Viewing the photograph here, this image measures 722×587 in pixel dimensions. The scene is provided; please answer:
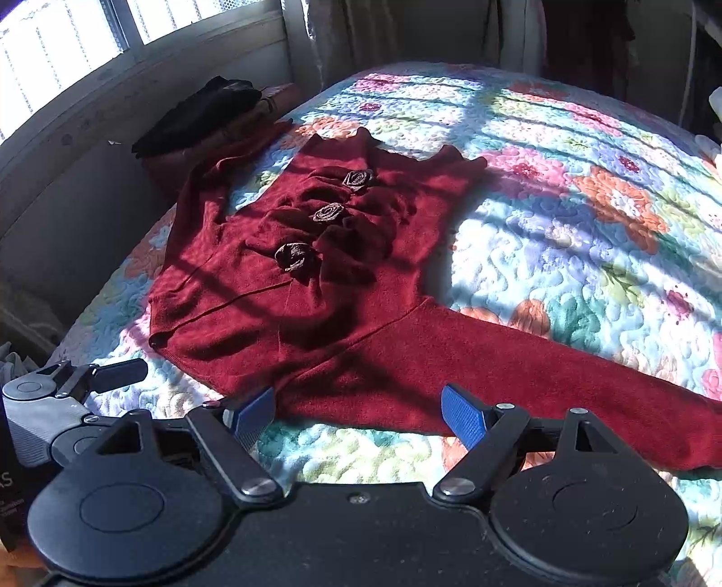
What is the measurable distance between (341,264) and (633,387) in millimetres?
337

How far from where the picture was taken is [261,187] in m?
0.556

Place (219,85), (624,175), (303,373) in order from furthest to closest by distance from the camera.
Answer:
(219,85) → (624,175) → (303,373)

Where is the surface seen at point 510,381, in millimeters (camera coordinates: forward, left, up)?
(280, -139, -61)

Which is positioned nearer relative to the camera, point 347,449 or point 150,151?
point 347,449

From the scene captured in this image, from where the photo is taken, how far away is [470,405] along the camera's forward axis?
0.104 metres

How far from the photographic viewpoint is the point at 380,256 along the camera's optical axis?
0.385m

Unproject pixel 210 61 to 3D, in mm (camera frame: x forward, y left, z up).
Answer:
(770, 466, 806)

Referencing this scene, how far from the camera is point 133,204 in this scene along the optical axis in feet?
2.557

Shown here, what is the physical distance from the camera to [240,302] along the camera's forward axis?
16.00 inches

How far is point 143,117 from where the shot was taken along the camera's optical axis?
69.0 cm

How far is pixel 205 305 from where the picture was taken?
1.363ft

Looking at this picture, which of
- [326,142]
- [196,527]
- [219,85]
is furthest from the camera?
[219,85]

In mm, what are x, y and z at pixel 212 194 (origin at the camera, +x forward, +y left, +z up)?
(541, 260, 215)

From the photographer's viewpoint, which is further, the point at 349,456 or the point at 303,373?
the point at 303,373

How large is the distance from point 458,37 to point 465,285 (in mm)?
1338

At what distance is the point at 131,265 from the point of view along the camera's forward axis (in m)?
0.505

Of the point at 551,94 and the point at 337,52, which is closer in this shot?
the point at 551,94

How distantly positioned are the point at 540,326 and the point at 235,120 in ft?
2.518

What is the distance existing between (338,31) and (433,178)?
85.7cm

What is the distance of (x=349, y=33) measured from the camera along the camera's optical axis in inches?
35.39

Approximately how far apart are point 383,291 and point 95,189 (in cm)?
84.9

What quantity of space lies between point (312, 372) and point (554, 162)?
0.500 meters
